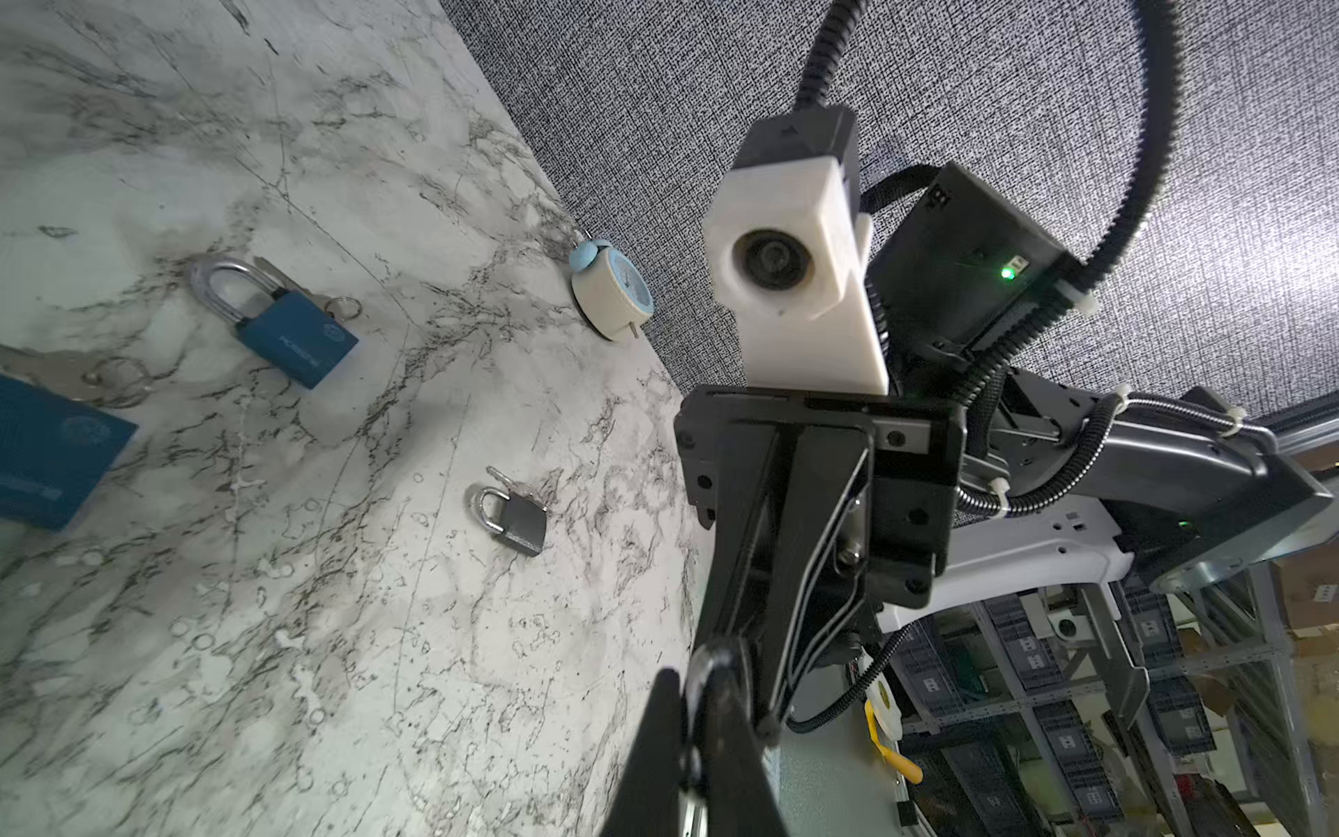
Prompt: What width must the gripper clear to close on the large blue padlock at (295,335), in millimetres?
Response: 34 millimetres

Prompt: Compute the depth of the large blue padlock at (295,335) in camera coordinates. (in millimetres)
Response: 221 millimetres

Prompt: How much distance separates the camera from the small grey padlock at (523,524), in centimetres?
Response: 29.6 centimetres

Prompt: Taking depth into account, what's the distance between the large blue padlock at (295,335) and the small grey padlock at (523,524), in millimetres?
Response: 148 millimetres

